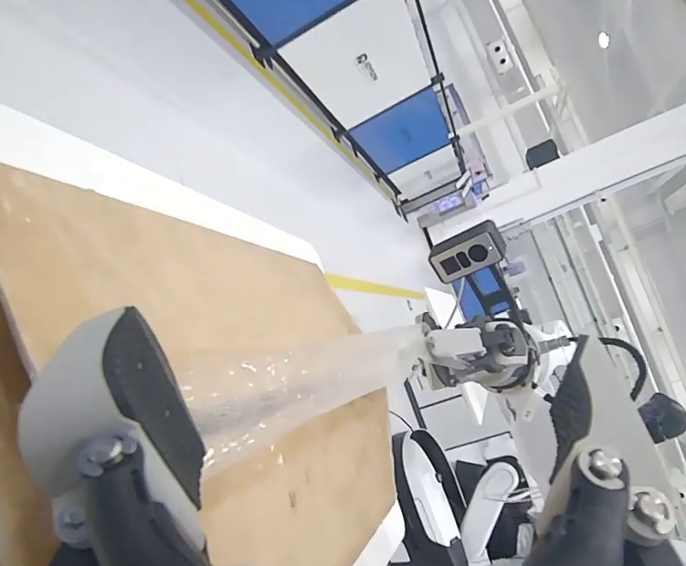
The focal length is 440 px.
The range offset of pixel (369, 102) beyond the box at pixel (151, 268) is 3.54 meters.
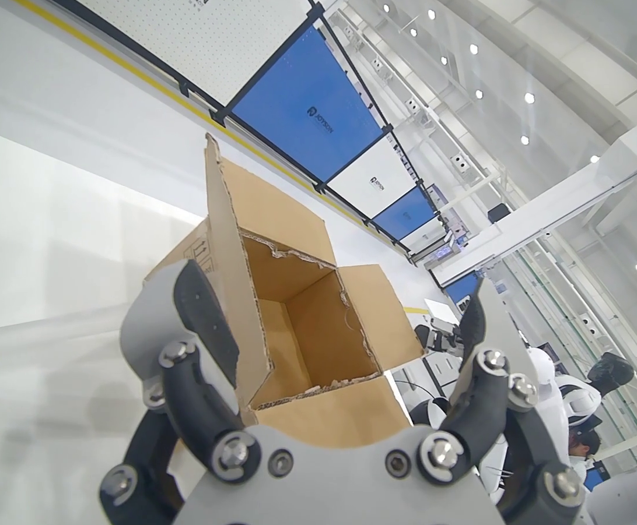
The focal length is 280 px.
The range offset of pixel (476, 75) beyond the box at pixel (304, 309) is 4.97 meters.
